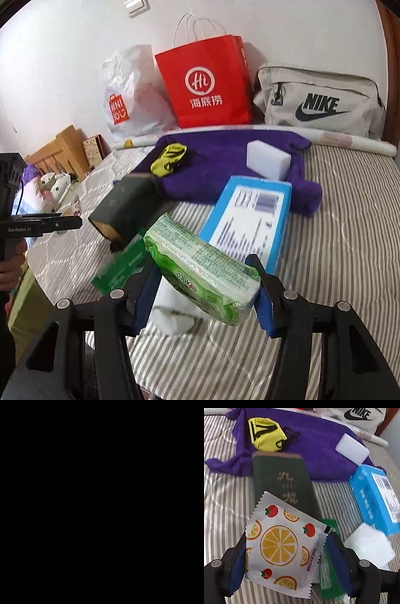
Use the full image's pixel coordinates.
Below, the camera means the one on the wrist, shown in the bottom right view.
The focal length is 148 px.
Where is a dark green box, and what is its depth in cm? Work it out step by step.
Position in the image: (282, 483)
Opposite edges: (252, 483), (313, 488)
Apparent span = √((313 − 252)² + (488 − 483)²) = 61 px
Actual span ≈ 7.8 cm
Depth = focal length × actual span / apparent span = 148 × 7.8 / 61 = 18.9 cm
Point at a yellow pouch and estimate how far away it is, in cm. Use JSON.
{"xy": [266, 436], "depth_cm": 26.2}
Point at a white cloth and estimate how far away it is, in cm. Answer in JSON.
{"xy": [368, 546], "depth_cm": 20.9}
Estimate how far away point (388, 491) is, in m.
0.263
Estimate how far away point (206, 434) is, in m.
0.273
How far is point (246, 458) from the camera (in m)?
0.214
